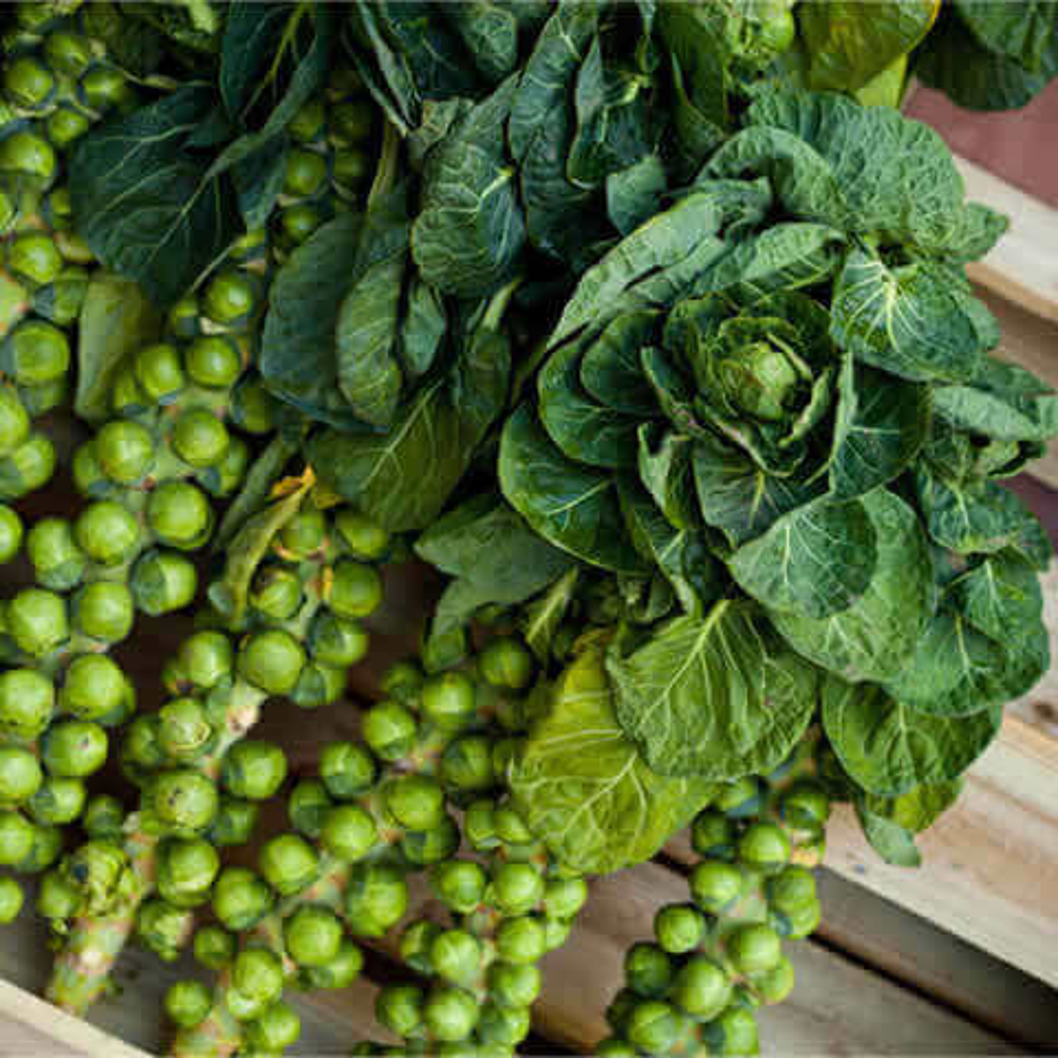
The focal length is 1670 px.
**Question:** How much distance separates the camera from pixel column 935, row 497?
Options: 17.8 inches | 27.3 inches
**Answer:** 27.3 inches

**Question:** So how far away from us is the large green leaf seen at column 596, row 781 in this picture?
Options: 27.9 inches | 19.2 inches
**Answer:** 27.9 inches

**Question:** I need to know if pixel column 578, row 699 is closer than 66 inches to the camera.
Options: No | Yes
**Answer:** Yes

**Question:** what's the real distance pixel column 935, row 497 to the green brussels sprout seen at column 375, row 900
Options: 22.8 inches | 11.9 inches | 43.9 inches | 84.5 inches
**Answer:** 11.9 inches

**Question:** How far from the camera would you say the cluster of brussels sprouts seen at column 214, row 737 is?
Options: 29.4 inches | 60.5 inches
**Answer:** 29.4 inches

**Question:** the green brussels sprout seen at column 375, row 900 further than 20 inches from cam
Options: Yes | No
**Answer:** Yes

